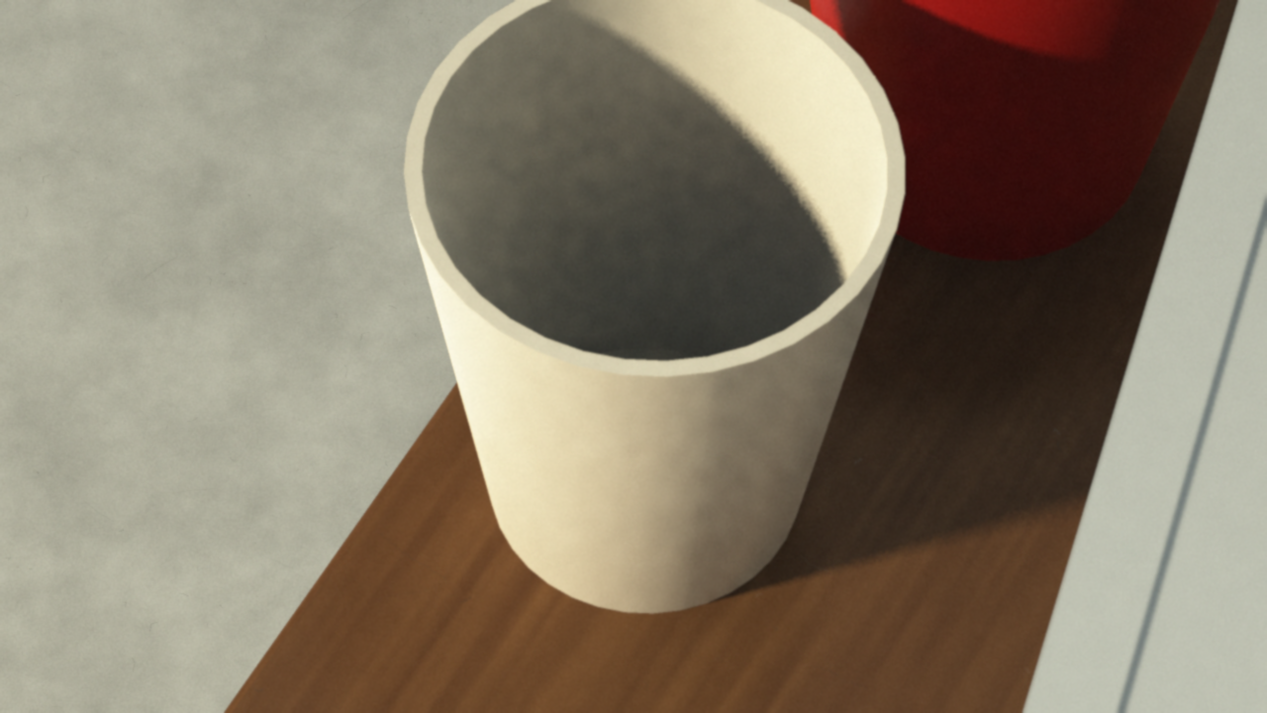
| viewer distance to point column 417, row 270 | 181 cm |
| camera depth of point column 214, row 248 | 181 cm |
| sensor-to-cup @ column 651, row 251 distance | 76 cm |
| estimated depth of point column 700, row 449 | 69 cm |
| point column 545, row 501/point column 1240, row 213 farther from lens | point column 545, row 501 |
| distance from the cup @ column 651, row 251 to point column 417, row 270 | 105 cm |
